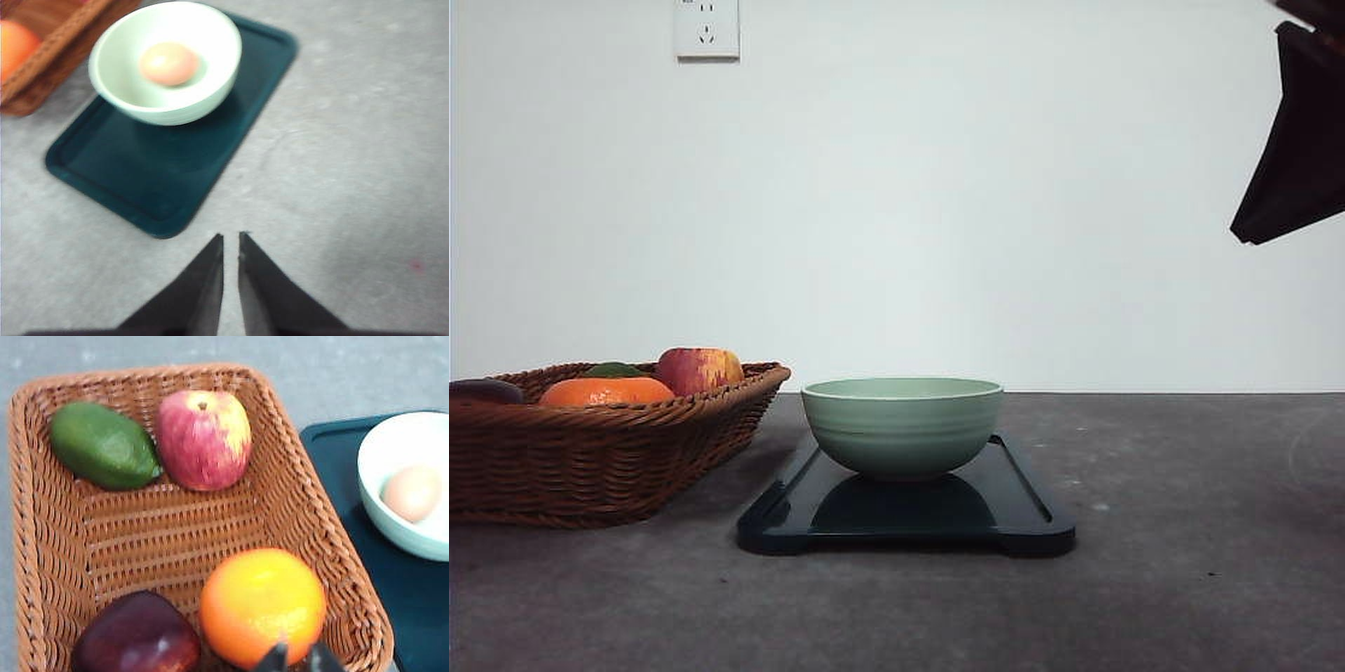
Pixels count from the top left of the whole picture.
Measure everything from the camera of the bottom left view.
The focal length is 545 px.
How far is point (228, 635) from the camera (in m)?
0.307
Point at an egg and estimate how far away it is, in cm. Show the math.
Position in the image: (412, 494)
Edges: (396, 472), (433, 509)
Size in the image = √((433 - 396)² + (509 - 472)²) = 52 px
Physical size ≈ 4.3 cm
Distance from the camera = focal length × physical size / size in the image = 545 × 4.3 / 52 = 45.1 cm
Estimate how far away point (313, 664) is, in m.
0.114
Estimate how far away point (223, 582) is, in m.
0.320
